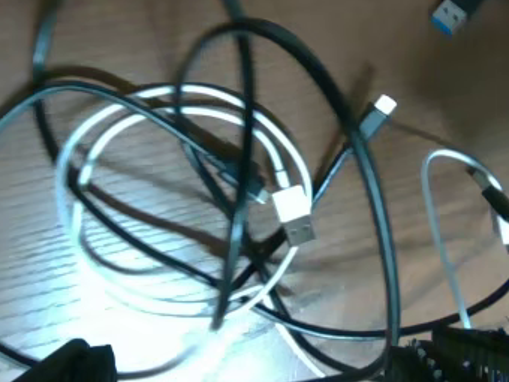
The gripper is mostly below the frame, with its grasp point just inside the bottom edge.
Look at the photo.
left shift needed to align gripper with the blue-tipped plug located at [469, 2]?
No

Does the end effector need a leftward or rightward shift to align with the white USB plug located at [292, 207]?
Compared with the jaws, the white USB plug located at [292, 207] is off to the right.

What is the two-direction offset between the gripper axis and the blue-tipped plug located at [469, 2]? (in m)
The sideways and vertical offset from the gripper's axis to the blue-tipped plug located at [469, 2] is 0.108 m to the right and 0.054 m up.

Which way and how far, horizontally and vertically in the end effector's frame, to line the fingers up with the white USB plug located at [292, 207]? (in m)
The in-plane displacement from the gripper axis to the white USB plug located at [292, 207] amounts to 0.020 m to the right and 0.037 m down.

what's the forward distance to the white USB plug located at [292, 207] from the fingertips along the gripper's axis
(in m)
The approach depth from the fingertips to the white USB plug located at [292, 207] is about 0.142 m.

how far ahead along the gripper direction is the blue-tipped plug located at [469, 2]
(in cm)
For the fingertips to be even with the blue-tipped plug located at [469, 2], the arm must advance 18.7 cm.

